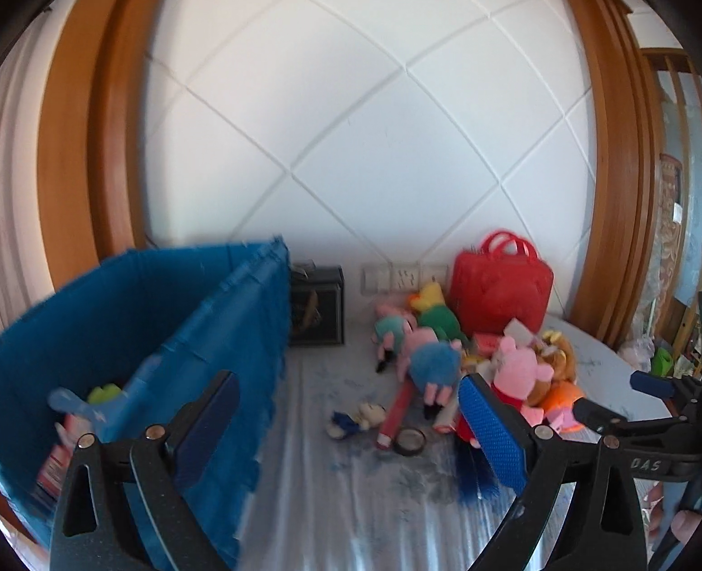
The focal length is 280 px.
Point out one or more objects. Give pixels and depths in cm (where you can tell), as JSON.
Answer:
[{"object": "blue star-shaped toy", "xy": [66, 400]}, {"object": "black tape roll", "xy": [410, 440], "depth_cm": 42.6}, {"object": "blue crate", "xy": [239, 332], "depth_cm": 26.9}, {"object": "red dress", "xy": [507, 398]}]

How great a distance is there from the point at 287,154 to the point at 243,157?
114 millimetres

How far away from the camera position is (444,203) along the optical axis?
71.6 cm

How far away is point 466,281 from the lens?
0.672 metres

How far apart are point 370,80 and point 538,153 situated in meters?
0.565

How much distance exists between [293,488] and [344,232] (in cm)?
59.6

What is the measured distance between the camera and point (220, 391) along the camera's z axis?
8.9cm

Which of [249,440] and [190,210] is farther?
[190,210]

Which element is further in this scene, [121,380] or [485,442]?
[121,380]

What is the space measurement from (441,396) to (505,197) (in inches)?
24.28

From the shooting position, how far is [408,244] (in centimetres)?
75.2

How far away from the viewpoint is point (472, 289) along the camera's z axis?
0.661 m

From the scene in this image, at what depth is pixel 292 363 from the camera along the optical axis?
63.9 centimetres

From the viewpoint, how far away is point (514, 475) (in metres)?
0.057

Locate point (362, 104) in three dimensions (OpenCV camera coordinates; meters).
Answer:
(0.030, -0.458, 0.596)

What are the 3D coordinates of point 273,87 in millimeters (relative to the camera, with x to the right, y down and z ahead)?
(-193, -503, 553)

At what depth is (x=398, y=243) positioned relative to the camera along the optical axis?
74.8cm
